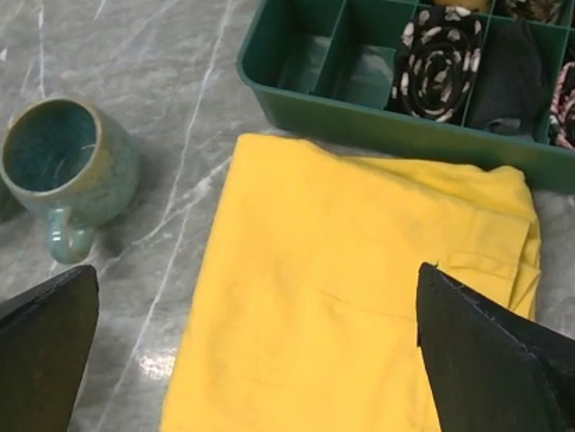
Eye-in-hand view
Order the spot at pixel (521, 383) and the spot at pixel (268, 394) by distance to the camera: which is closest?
The spot at pixel (521, 383) sits closer.
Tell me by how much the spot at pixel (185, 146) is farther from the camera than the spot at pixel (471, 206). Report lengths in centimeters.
By about 9.6 centimetres.
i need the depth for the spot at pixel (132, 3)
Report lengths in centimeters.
It's roughly 59.0 centimetres from the lens.
